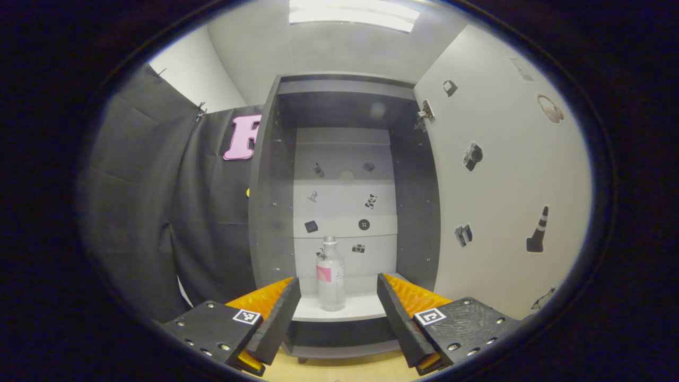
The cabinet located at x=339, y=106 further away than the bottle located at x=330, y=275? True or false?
True.
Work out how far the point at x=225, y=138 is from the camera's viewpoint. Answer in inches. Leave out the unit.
32.4
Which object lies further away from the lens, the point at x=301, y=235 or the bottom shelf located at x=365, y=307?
point at x=301, y=235
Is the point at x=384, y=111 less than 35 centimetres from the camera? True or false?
False.
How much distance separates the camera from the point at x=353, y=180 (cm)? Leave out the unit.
61.2
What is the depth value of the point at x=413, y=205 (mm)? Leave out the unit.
459
